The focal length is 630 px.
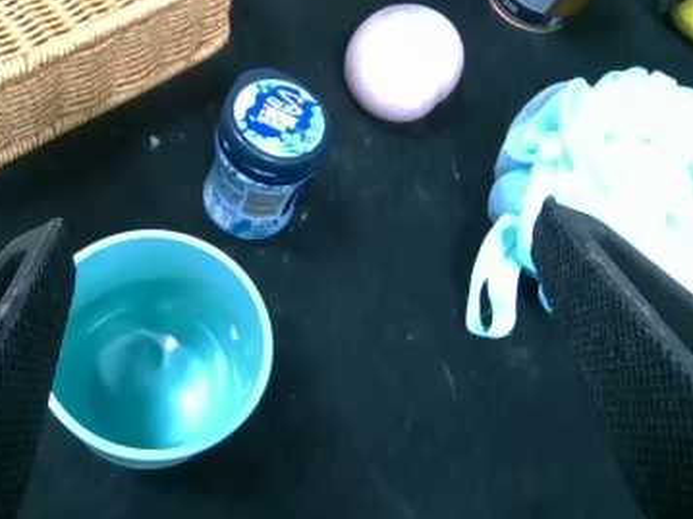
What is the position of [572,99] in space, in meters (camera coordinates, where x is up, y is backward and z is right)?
(0.079, -0.324, 0.109)

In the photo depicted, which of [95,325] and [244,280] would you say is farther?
[95,325]

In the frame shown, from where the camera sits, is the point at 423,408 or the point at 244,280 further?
the point at 423,408

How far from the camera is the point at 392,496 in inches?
11.74

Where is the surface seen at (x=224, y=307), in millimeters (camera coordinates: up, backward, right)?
(-19, -243, -48)

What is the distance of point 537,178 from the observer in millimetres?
319

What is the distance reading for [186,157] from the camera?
0.333 meters

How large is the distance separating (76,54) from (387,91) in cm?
17.1

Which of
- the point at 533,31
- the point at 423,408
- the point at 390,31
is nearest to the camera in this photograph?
the point at 423,408

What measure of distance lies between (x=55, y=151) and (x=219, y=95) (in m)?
0.099

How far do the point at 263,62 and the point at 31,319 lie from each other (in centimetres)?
31.2

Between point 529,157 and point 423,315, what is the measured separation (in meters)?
0.097

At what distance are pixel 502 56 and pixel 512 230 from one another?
6.28 inches

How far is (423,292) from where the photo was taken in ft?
1.137

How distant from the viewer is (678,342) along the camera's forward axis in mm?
95

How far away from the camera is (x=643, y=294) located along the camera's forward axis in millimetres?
105

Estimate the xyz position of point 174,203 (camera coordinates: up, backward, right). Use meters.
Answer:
(0.030, -0.321, -0.091)

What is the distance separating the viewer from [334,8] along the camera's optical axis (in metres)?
0.407

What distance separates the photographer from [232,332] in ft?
0.828

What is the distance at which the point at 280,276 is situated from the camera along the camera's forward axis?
324 mm

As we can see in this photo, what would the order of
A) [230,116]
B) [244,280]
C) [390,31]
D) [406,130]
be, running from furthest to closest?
1. [406,130]
2. [390,31]
3. [230,116]
4. [244,280]

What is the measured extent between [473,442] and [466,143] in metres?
0.178
